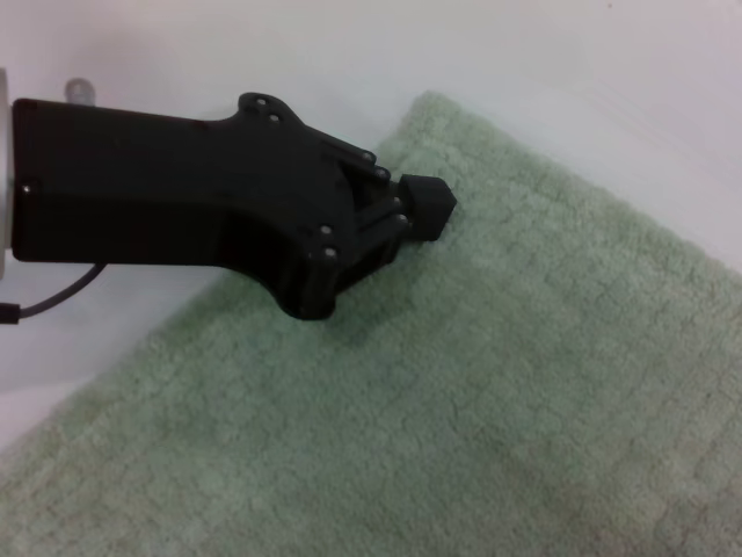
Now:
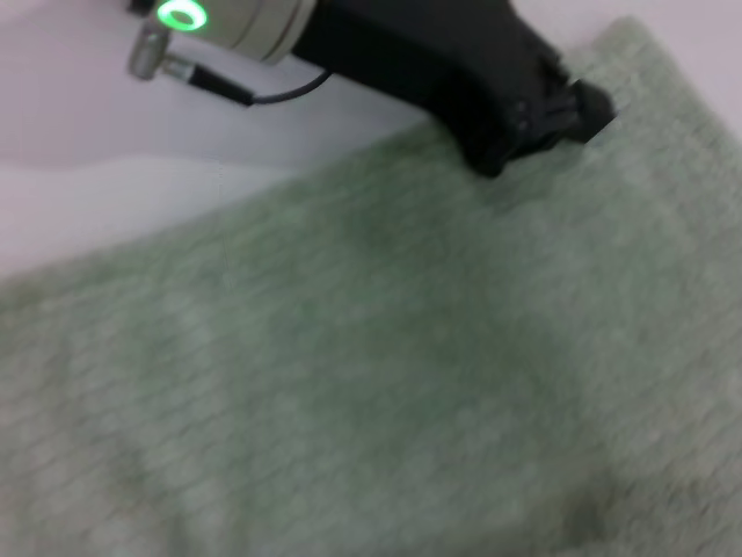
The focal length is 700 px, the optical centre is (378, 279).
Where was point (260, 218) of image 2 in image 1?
[50, 452]
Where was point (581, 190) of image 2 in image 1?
[428, 292]
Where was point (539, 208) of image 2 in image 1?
[386, 328]
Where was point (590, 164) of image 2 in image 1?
[433, 259]
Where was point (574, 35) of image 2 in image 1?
[379, 130]
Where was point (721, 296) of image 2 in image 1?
[627, 365]
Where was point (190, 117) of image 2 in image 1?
out of view
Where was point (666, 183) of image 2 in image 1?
[521, 254]
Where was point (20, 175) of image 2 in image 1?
out of view
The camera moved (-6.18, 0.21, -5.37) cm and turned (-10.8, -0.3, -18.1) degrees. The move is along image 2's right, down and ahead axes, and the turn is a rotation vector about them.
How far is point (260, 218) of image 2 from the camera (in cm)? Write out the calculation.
In image 1: (50, 452)
Lens distortion: small
With the camera's turn undone = (50, 452) rotated by (10.8, 0.3, 18.1) degrees = (43, 212)
Parallax in x = 43 - 260 = -217 px
Pixels from centre = 43 - 378 = -335 px
Depth = (focal length * move right - pixels from centre * move ahead) / parallax = (700 * (-6.18) - (-335) * (-5.37)) / (-217) = (-4326 - 1798.95) / (-217) = -6124.95 / (-217) = 28.2 cm
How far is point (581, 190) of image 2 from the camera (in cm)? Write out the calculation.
In image 1: (428, 292)
Lens distortion: small
With the camera's turn undone = (428, 292) rotated by (10.8, 0.3, 18.1) degrees = (447, 177)
Parallax in x = 447 - 581 = -134 px
Pixels from centre = 447 - 378 = 69 px
Depth = (focal length * move right - pixels from centre * move ahead) / parallax = (700 * (-6.18) - 69 * (-5.37)) / (-134) = (-4326 - (-370.53)) / (-134) = -3955.47 / (-134) = 29.5 cm
